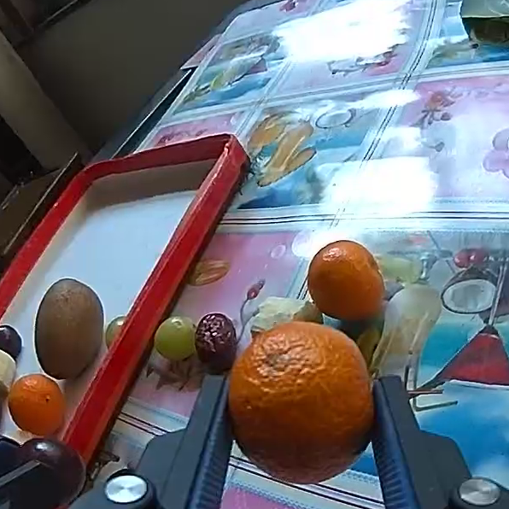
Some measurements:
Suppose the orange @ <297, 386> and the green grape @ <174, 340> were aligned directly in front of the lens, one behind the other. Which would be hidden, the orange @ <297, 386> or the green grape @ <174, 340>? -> the green grape
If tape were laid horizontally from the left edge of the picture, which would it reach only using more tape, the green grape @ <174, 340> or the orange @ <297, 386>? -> the orange
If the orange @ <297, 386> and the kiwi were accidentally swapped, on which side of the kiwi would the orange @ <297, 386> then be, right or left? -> left
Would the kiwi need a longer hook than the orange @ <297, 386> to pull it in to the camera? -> yes
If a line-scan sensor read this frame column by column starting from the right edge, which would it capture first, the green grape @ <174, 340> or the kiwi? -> the green grape
